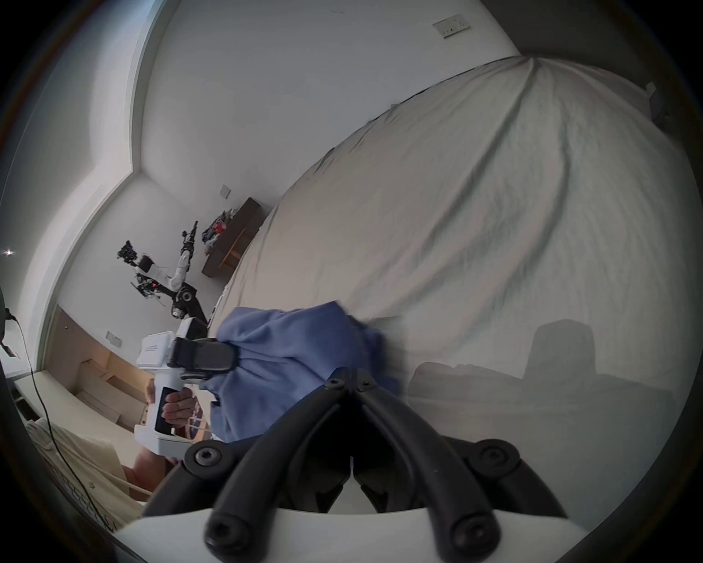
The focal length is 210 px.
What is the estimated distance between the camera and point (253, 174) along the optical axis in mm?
1487

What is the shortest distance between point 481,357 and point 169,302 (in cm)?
261.2

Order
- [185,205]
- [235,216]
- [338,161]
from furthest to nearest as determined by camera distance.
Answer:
1. [185,205]
2. [235,216]
3. [338,161]

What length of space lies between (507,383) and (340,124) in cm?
141.3

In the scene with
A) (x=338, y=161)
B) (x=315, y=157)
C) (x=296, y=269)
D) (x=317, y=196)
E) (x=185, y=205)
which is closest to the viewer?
(x=296, y=269)

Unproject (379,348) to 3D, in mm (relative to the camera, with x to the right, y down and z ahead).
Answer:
(26, 63, 189)

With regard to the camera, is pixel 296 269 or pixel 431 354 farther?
pixel 296 269

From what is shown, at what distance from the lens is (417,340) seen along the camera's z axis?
6.69 inches

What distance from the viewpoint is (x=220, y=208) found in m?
1.913

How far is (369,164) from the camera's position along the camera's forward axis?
1.685 ft

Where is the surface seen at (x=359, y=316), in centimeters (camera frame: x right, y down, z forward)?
(0.9, 4.0, 23.5)

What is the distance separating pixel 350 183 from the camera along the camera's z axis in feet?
1.728

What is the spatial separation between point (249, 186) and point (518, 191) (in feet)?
6.463

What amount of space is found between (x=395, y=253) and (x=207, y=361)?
0.849 ft

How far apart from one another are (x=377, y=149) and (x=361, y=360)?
0.620 m

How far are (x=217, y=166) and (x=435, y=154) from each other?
1.936 meters

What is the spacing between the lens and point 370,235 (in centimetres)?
31.2

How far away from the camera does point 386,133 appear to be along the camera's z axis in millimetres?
608

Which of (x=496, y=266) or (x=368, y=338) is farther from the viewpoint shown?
(x=368, y=338)

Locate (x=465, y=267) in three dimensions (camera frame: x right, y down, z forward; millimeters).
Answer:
(104, -14, 172)

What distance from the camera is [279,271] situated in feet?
1.747

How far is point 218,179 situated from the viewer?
61.20 inches

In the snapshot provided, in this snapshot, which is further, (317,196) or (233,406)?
(317,196)
